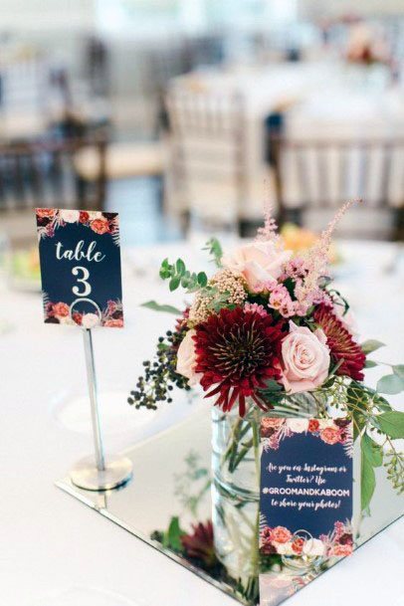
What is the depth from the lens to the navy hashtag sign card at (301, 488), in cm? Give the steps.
Opposite edges: (312, 420), (311, 556)
Real span across the line of sight ≈ 16.0 cm
Span in the image = √((312 - 311)² + (556 - 420)²) = 136 px
Focal length ≈ 790 px
Depth = focal length · real span / span in the image = 790 · 16.0 / 136 = 92.9 cm
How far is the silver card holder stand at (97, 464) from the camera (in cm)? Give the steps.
Opposite edges: (90, 329), (77, 487)
Real span across the line of sight ≈ 22.9 cm
Span in the image = √((90 - 77)² + (487 - 329)²) = 159 px
Depth = focal length · real span / span in the image = 790 · 22.9 / 159 = 113.8 cm
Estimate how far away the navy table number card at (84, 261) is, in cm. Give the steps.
Opposite edges: (80, 210), (80, 327)
Real span across the line of sight ≈ 15.0 cm
Span in the image = 327 - 210 = 117 px
Depth = focal length · real span / span in the image = 790 · 15.0 / 117 = 101.3 cm
